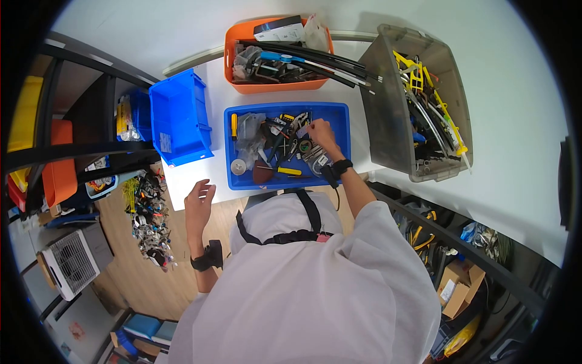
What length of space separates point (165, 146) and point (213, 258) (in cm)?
47.3

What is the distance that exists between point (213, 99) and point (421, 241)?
1385 mm

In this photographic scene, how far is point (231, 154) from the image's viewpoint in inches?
24.79

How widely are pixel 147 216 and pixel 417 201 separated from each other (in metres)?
2.147

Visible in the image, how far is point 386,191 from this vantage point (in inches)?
54.11

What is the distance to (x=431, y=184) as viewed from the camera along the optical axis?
724 mm

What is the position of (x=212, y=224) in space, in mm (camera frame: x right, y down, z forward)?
(-665, 352, 1505)

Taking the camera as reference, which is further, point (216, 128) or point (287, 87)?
point (216, 128)

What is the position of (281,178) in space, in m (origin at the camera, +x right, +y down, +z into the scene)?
(-0.029, -0.021, 0.698)

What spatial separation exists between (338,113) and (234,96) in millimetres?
392

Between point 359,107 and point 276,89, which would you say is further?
point 359,107

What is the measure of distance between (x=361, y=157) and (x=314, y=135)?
30.8 cm

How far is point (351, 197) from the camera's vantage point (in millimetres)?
463

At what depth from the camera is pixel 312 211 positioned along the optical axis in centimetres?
49.2

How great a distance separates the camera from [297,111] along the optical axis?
652 mm

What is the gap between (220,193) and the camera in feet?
2.317

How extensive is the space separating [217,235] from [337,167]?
1.374 metres

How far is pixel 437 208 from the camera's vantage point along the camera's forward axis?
0.897 metres

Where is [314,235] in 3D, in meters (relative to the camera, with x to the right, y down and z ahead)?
(0.061, 0.125, 0.438)

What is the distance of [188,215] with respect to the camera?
377 mm
